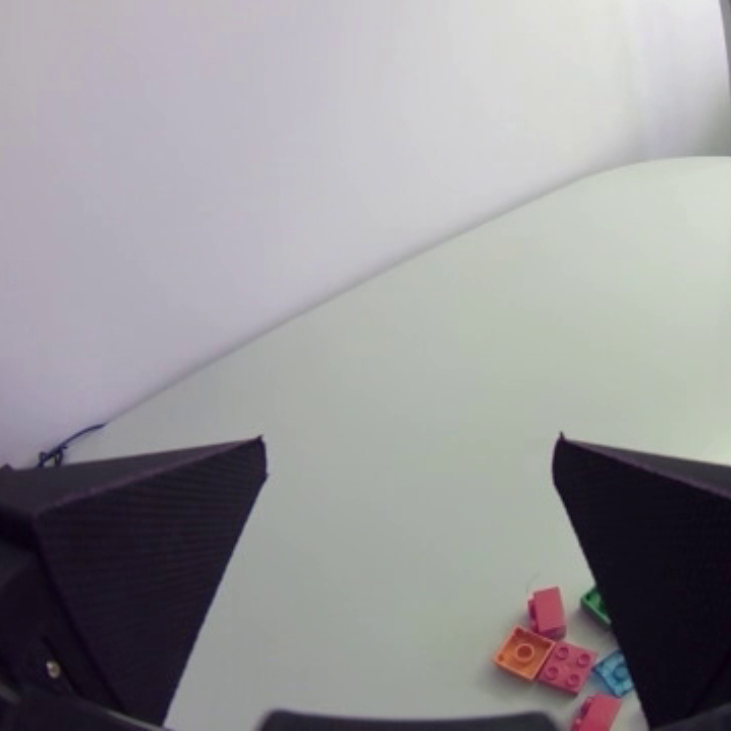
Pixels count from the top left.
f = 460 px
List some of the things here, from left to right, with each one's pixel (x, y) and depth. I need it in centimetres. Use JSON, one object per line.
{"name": "orange toy brick", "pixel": [524, 652], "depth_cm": 25.2}
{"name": "pink toy brick", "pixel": [545, 608], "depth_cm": 26.2}
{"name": "pink toy brick", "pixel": [567, 667], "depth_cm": 23.1}
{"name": "blue toy brick", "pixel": [612, 669], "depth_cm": 22.2}

